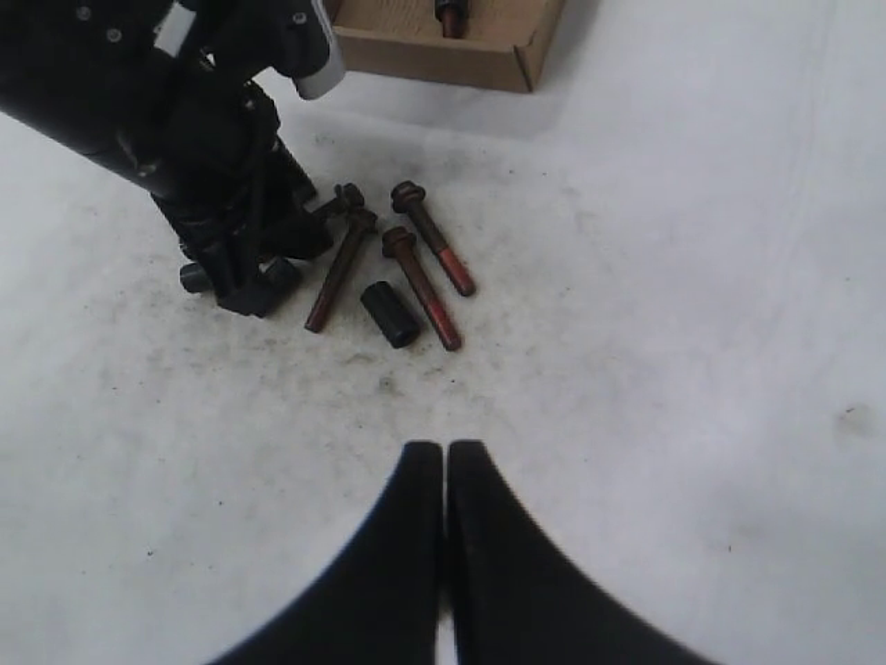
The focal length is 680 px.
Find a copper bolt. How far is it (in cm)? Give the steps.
Position in the image: (362, 220)
Edge pixels: (319, 331), (366, 210)
Span in the image = √((366 − 319)² + (331 − 210)²) = 130 px
True span ≈ 7.2 cm
Distance from the camera = focal length × true span ÷ span in the image = 680 × 7.2 ÷ 130 = 37.7 cm
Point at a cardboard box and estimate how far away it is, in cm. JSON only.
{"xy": [389, 38], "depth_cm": 37.6}
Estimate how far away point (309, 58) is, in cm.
27.8
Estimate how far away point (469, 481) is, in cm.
9.9
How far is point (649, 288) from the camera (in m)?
0.33
